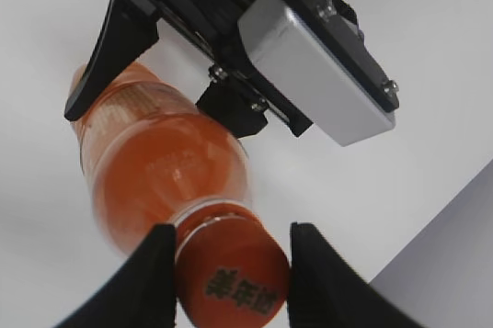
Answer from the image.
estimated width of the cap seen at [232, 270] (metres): 0.028
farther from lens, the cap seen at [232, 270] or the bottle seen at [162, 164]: bottle
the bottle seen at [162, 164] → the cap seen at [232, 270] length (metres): 0.060
